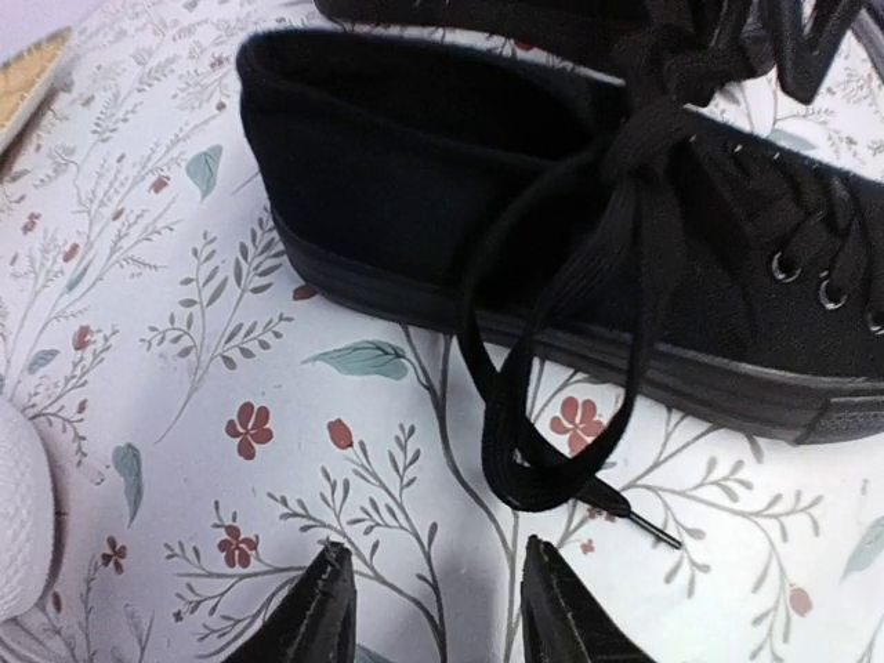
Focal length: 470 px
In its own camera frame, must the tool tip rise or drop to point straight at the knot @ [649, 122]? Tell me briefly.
Up in the wrist-cam view.

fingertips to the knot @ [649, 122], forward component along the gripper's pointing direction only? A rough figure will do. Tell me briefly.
About 1 inch.

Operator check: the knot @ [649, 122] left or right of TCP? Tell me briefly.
Right, I think.

